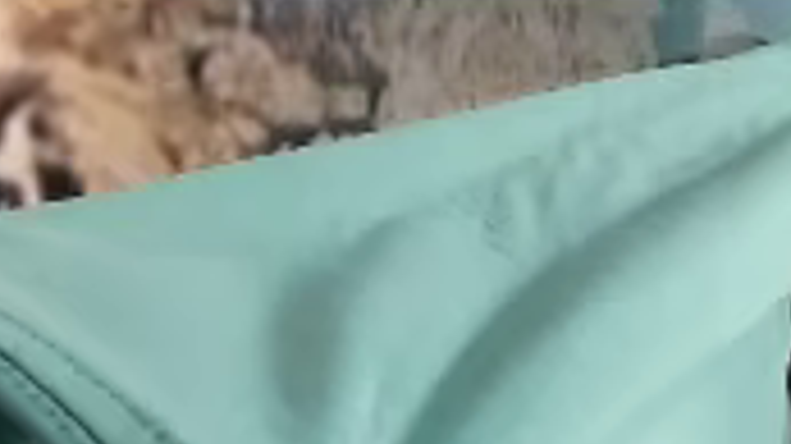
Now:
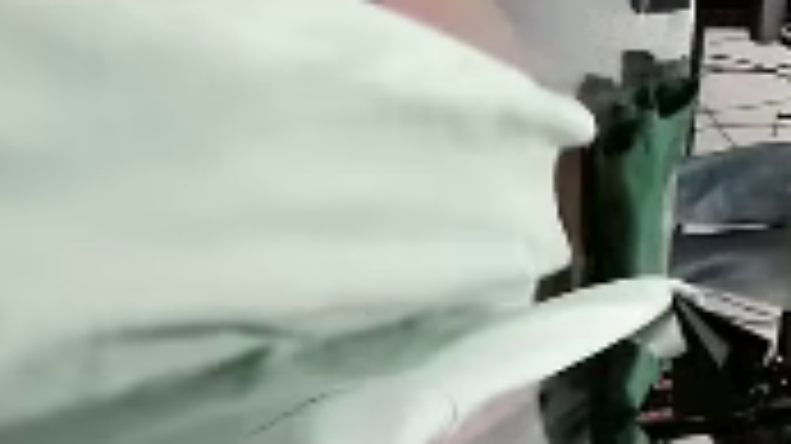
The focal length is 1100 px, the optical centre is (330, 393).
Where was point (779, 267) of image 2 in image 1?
out of view
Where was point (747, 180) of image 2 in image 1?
out of view
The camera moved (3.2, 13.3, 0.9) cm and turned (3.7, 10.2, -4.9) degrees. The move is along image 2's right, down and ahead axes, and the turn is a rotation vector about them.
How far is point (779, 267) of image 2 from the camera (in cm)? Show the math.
Same point in image 1: out of view, so can't triangulate
Estimated depth ≈ 228.0 cm
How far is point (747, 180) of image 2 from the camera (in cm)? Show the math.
Same point in image 1: out of view, so can't triangulate
Estimated depth ≈ 229.3 cm
